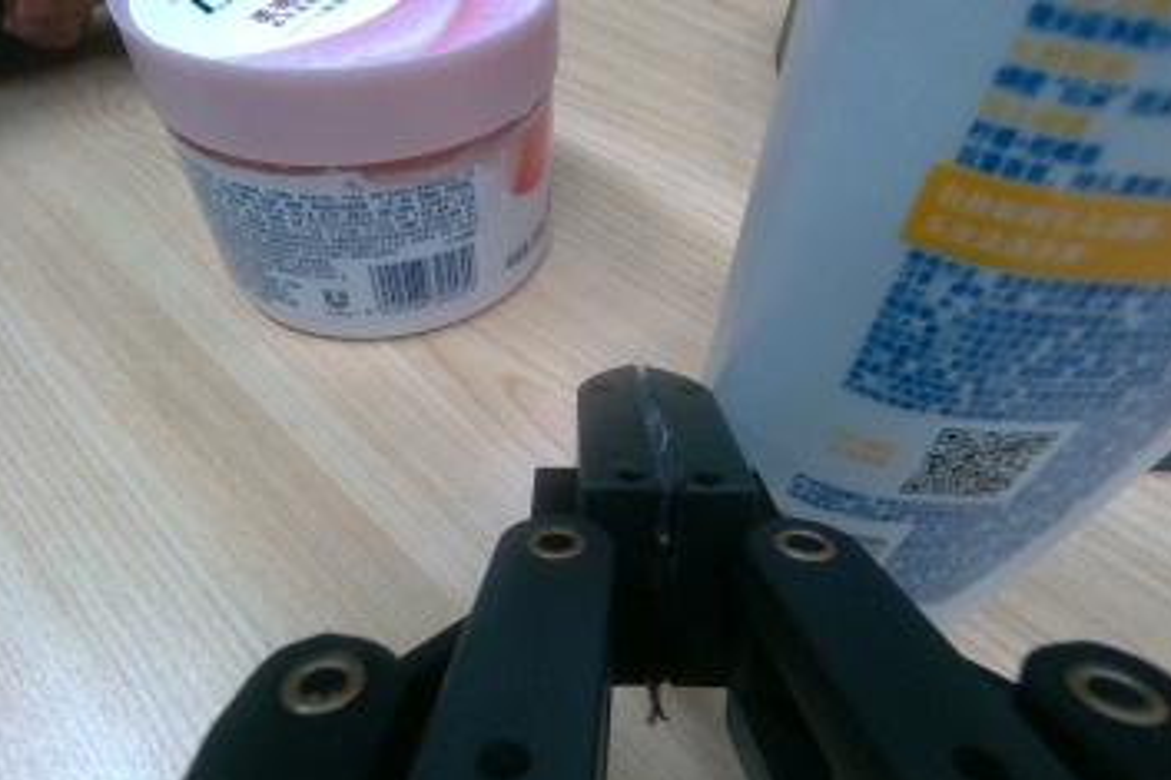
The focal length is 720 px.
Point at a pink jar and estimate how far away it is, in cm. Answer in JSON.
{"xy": [353, 111], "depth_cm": 13.6}
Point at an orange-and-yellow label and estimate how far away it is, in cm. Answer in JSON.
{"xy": [1139, 243], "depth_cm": 5.5}
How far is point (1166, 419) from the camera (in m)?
0.073
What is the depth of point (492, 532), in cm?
14.8
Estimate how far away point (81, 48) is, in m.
0.275
